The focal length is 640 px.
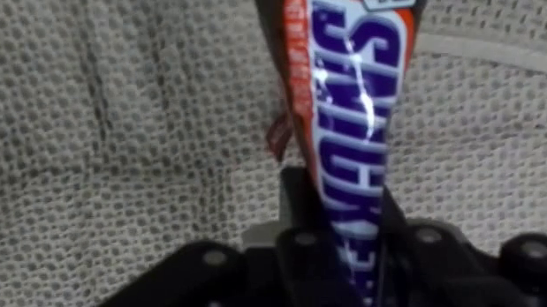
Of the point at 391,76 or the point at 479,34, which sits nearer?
the point at 391,76

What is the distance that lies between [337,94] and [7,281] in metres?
0.170

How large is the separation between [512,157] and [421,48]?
5.7 centimetres

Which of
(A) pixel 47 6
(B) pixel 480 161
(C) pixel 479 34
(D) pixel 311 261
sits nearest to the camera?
(D) pixel 311 261

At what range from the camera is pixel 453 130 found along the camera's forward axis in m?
0.237

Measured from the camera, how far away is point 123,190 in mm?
229

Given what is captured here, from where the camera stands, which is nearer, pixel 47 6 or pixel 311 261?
pixel 311 261

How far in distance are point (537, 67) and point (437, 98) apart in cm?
3.4

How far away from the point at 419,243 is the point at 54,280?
16.3cm

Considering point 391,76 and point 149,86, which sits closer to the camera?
point 391,76

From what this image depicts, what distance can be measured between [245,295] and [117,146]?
4.68 inches

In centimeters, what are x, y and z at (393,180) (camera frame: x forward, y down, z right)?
(24.3, 1.0, 4.4)

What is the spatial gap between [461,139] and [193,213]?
0.101 metres

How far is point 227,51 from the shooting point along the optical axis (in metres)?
0.213

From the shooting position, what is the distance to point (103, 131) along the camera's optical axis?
0.724ft

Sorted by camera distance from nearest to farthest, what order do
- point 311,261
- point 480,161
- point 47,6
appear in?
1. point 311,261
2. point 47,6
3. point 480,161

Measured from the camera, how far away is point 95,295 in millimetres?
246

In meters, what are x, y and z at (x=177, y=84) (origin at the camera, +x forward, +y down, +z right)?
(0.215, -0.023, -0.033)

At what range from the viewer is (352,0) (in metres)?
0.123

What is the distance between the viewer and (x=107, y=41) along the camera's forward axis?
0.207 metres

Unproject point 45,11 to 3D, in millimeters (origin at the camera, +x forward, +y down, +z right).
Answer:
(201, -46, -74)

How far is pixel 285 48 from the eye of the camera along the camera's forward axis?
130 mm

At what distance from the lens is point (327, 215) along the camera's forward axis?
138mm
